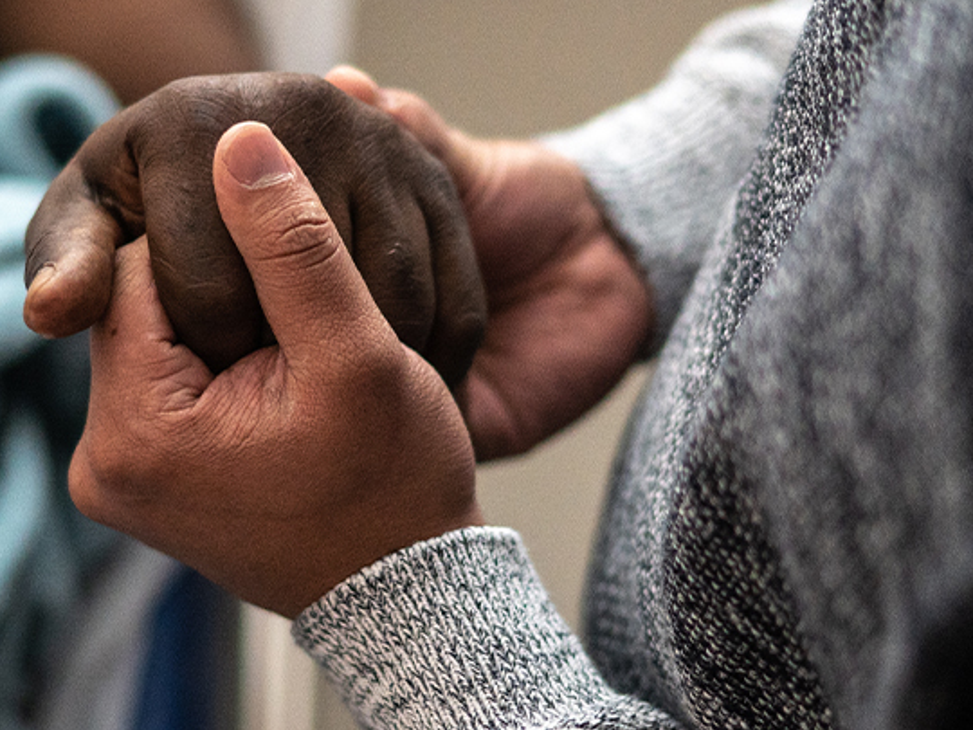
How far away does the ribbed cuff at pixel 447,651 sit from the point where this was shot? Around 47.8 centimeters.
